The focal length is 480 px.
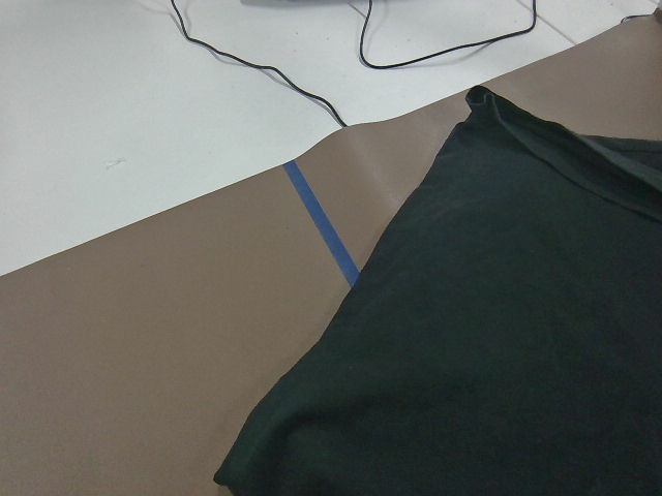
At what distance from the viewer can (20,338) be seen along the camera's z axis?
317 mm

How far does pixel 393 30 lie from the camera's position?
63.8 cm

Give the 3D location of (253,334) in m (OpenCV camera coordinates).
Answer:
(-0.049, 0.053, 0.304)

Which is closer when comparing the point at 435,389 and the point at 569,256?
the point at 435,389

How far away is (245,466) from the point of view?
24.4 cm

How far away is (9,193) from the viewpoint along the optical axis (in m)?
0.533

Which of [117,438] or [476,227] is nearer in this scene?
[117,438]

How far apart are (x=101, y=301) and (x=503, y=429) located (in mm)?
263

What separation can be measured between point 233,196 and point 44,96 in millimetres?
423

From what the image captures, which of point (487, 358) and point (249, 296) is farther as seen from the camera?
point (249, 296)

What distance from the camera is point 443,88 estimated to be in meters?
0.569

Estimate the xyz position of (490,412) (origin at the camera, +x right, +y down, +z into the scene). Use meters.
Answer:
(0.083, 0.085, 0.251)

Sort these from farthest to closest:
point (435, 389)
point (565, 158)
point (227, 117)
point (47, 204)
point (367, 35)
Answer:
point (367, 35), point (227, 117), point (47, 204), point (565, 158), point (435, 389)

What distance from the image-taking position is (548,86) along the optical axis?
40.3 centimetres

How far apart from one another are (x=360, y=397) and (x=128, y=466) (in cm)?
13.6

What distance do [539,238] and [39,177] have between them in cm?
52.4

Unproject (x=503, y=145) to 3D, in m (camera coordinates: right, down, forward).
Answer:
(0.127, -0.078, 0.355)

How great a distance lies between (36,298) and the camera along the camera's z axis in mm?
332

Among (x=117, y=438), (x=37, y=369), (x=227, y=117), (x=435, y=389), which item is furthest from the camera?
(x=227, y=117)

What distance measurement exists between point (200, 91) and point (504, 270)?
0.458 m

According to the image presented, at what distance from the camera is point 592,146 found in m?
0.331

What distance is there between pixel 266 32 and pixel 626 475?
25.02 inches

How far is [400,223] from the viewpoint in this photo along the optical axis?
12.95 inches
